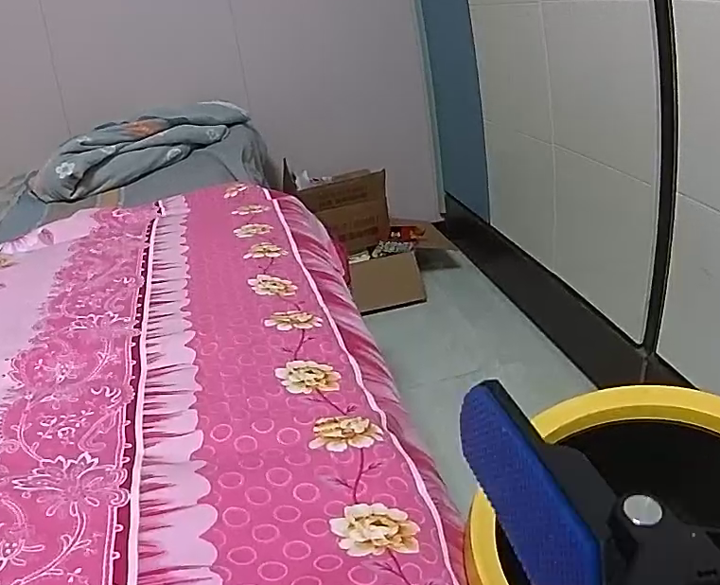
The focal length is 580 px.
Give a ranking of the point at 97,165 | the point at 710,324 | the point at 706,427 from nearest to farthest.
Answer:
the point at 706,427, the point at 710,324, the point at 97,165

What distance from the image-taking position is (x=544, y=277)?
1.44m

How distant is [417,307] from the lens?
5.656 feet

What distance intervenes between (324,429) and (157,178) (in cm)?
103.4

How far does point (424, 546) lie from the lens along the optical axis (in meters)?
0.32

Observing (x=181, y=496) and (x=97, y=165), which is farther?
(x=97, y=165)

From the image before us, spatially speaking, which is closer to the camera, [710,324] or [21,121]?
[710,324]

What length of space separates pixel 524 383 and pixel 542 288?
266mm

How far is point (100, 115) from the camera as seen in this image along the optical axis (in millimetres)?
1660

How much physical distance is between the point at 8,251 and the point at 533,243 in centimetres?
121.1

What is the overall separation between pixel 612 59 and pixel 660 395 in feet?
2.42

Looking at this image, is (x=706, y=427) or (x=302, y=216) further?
(x=302, y=216)

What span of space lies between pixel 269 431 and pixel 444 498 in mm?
131

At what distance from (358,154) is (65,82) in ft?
3.28

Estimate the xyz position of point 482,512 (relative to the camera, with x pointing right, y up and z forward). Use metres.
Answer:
(0.085, -0.143, 0.357)

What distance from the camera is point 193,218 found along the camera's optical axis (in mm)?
818

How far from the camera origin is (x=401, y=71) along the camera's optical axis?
6.023 ft

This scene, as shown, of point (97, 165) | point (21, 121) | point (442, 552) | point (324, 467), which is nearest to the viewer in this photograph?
point (442, 552)

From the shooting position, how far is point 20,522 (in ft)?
0.99

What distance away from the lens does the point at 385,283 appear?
1704mm

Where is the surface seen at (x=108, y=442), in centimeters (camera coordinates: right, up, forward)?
(-17.9, -11.5, 38.9)

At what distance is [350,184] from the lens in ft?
5.42

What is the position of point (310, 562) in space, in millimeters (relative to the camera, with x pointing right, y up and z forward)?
(-20, -148, 294)
